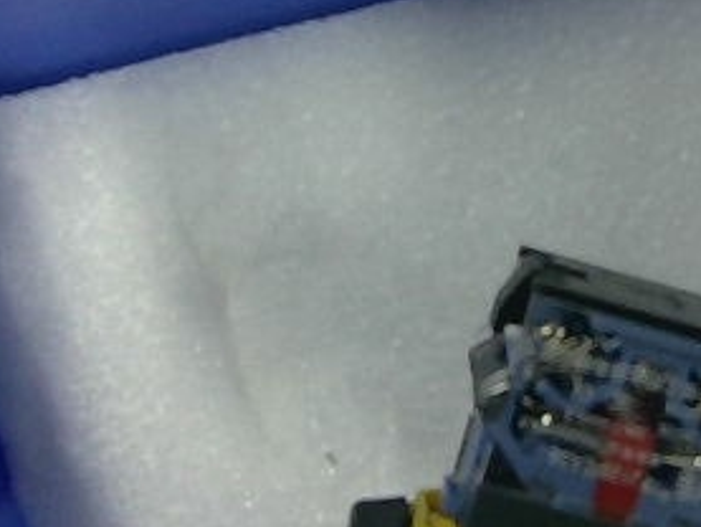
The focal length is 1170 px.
How far off is point column 173, row 320 from whoever took this picture?
a: 10.3 centimeters
b: 36.0 centimeters
c: 19.2 centimeters
c
What's the camera's distance to point column 684, row 399?
a: 26.4 centimeters
b: 51.9 centimeters
c: 13.4 centimeters
d: 6.8 centimeters
c
What distance separates point column 461, row 209 from the camera?
a: 36.5 centimeters
b: 18.7 centimeters
c: 71.2 centimeters
b
Distance of point column 659, row 388 from the lens?
a: 13.4 centimeters
b: 27.5 centimeters
c: 56.4 centimeters
a
From this vantage point, how far off is point column 44, row 343?
a: 34.3 centimeters
b: 19.5 centimeters
b
Could you estimate how far point column 434, row 236 is from the camera?
a: 8.8 centimeters
b: 40.0 centimeters
c: 18.8 centimeters
c
is point column 69, row 393 further away than 10 centimeters from cam
a: No
b: Yes
b
